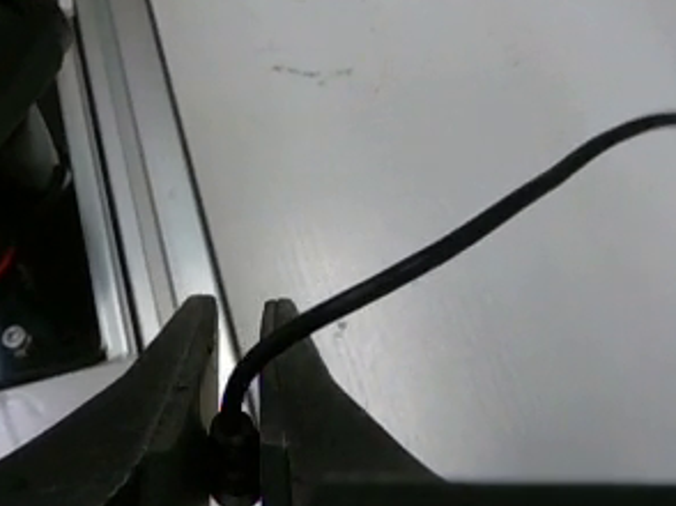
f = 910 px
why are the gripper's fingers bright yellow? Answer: they aren't yellow, the gripper's fingers are dark grey or black.
What is the depth value of the rail located at (x=118, y=118)? Answer in a sentence. Answer: The rail located at (x=118, y=118) sits about 45.1 centimeters away.
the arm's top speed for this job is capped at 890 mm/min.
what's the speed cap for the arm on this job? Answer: 890 mm/min
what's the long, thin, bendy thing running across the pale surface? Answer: it looks like a cable.
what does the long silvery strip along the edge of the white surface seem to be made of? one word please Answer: metal
